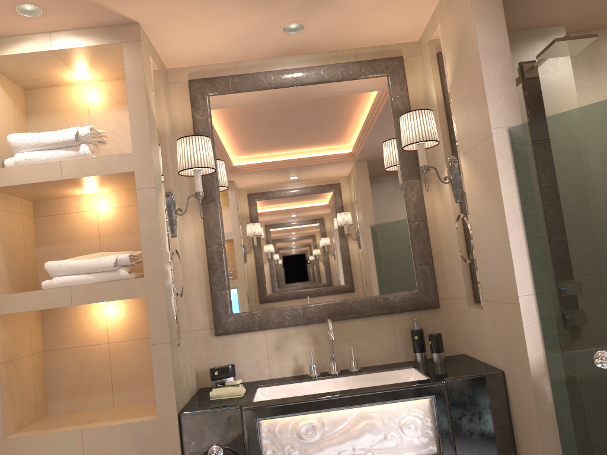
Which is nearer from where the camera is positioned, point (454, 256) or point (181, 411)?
point (181, 411)

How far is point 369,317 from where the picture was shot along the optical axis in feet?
8.66

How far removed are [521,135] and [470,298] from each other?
102 inches

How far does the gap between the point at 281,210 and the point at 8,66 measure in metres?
1.39

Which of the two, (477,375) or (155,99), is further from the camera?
(155,99)

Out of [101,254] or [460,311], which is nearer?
[101,254]

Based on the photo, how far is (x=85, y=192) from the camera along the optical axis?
8.12ft

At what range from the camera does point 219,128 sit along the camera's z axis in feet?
8.87

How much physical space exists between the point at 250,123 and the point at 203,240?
646mm

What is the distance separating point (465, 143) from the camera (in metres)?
2.28

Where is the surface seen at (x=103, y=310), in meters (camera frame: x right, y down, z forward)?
(-0.95, 0.39, 2.50)

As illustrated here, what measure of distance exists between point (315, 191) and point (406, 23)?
93cm

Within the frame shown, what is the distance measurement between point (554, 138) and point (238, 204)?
134 inches

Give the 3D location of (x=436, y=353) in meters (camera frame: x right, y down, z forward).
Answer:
(0.62, 0.59, 2.46)

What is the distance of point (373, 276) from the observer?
8.67 feet

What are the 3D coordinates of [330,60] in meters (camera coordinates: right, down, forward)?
(0.14, -0.88, 2.77)

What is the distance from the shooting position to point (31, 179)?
7.15 ft

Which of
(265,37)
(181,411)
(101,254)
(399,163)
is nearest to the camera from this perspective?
(181,411)

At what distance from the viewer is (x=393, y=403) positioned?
208 centimetres

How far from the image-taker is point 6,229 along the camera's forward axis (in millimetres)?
2276

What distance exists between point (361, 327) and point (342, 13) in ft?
4.93

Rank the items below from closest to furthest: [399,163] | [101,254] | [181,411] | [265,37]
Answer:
[181,411], [101,254], [265,37], [399,163]

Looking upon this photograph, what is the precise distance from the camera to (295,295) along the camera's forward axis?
263cm
